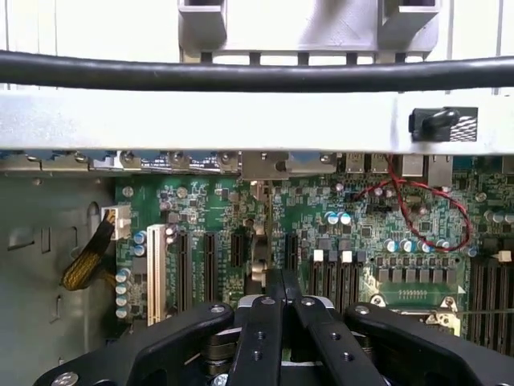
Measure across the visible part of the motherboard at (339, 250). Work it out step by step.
True size ≈ 29.4 cm
Edge pixels: (116, 250), (503, 250)
Size in the image = 503 - 116 = 387 px
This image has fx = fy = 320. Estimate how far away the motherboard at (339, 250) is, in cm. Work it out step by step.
Distance = focal length × true size / size in the image = 320 × 29.4 / 387 = 24.3 cm
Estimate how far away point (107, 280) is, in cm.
24.3
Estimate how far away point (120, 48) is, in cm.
25.3
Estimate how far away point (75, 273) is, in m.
0.18
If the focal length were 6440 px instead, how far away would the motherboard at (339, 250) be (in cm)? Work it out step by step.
Distance = focal length × true size / size in the image = 6440 × 29.4 / 387 = 489.2 cm
